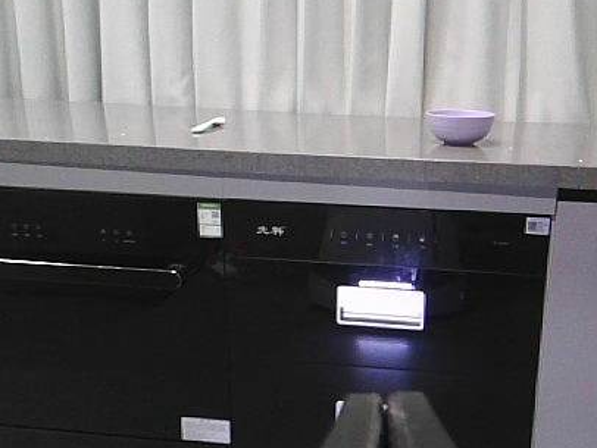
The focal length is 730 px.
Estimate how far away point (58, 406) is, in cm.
147.3
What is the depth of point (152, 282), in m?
1.349
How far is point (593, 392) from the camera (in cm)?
132.0
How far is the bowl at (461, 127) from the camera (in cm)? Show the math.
True size ≈ 11.2 cm
Opposite edges: (430, 127), (490, 127)
Apparent size = 490 − 430 = 60 px
Depth = focal length × true size / apparent size = 730 × 11.2 / 60 = 136.3 cm
